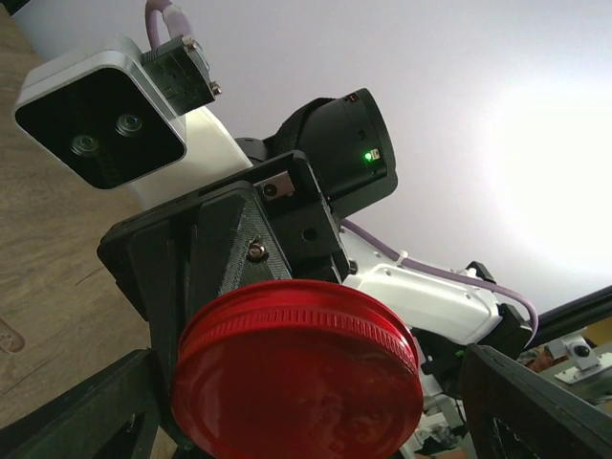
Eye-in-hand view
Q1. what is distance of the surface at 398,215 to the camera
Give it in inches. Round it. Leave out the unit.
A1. 28

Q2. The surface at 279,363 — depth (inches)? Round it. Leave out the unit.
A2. 3

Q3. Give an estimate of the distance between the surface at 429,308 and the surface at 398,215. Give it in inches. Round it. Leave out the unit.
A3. 15

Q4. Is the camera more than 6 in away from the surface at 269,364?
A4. No

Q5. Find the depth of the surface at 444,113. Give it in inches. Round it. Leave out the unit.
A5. 26

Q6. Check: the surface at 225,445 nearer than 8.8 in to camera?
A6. Yes

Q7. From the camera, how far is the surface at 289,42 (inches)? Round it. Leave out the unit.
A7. 26

